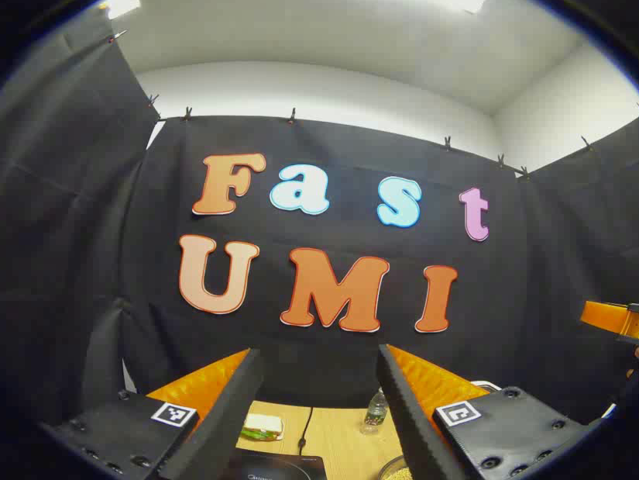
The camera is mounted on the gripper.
Input: Give the 3D distance separating point 182,357 and point 398,119. Give it in inches.
Output: around 83.0 inches
Input: How much distance separates the camera from point 182,357, in inches?
Output: around 31.3 inches
Input: the depth at point 221,238, in inches?
Output: around 34.7 inches
Input: Is point 398,119 more in the foreground than point 274,240?
Output: no
Input: Is point 255,73 out past 100 inches from the camera?
Output: no
Input: Is point 513,283 more than 81 inches from where the picture was taken?
Output: no
Input: Are the camera and point 370,371 separated by more than 14 inches?
Output: yes
